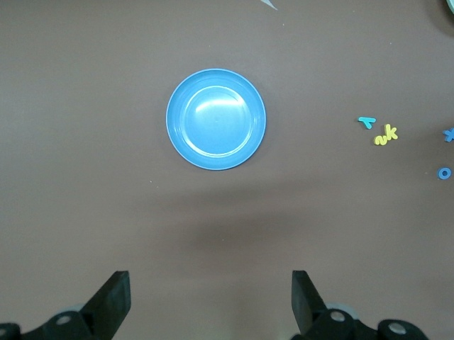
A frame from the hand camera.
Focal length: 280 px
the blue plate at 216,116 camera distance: 55.7cm
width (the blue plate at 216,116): 19.5cm
